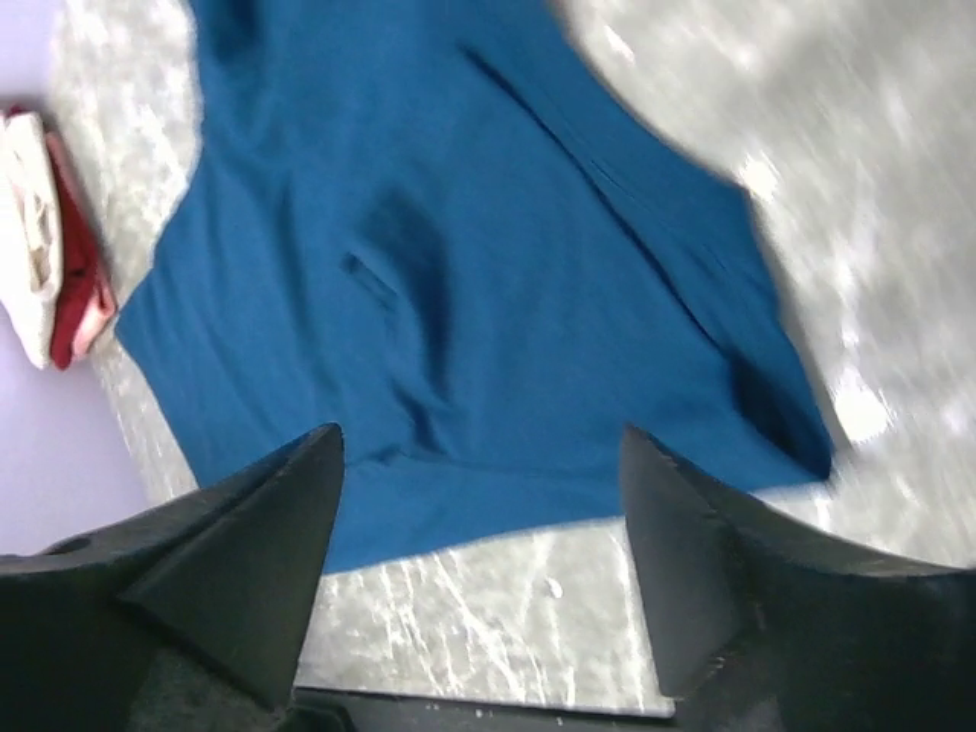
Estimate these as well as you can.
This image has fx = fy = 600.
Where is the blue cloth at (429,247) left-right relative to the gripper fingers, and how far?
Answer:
left: 3.2 cm
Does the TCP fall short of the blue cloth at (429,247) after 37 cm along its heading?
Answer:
no
